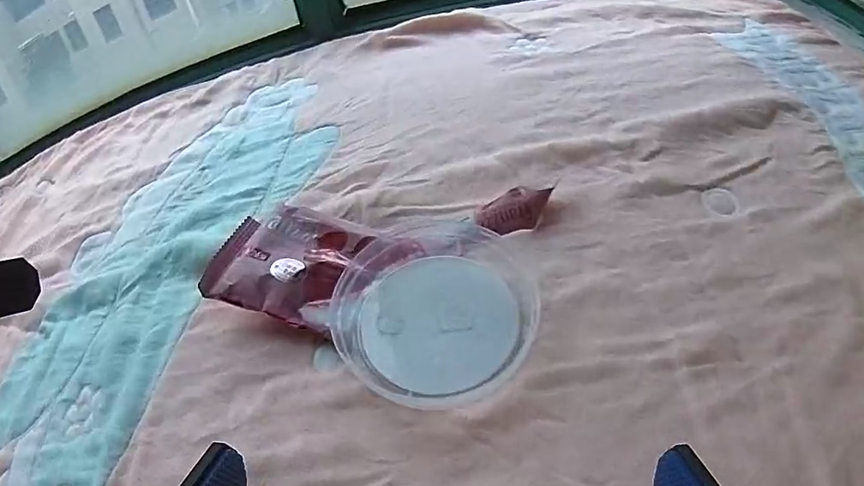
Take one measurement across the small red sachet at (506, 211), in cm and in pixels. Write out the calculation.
True span ~ 4.2 cm
Edges: (474, 218), (548, 203)
Span in pixels = sqrt((548 - 474)**2 + (218 - 203)**2) = 76 px
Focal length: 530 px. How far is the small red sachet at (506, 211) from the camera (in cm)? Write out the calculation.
Depth = focal length * true span / span in pixels = 530 * 4.2 / 76 = 29.3 cm
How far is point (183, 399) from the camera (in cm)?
25.4
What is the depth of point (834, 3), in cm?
47.8
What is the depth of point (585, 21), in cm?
48.6
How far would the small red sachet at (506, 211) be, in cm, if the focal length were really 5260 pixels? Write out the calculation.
Depth = focal length * true span / span in pixels = 5260 * 4.2 / 76 = 290.7 cm
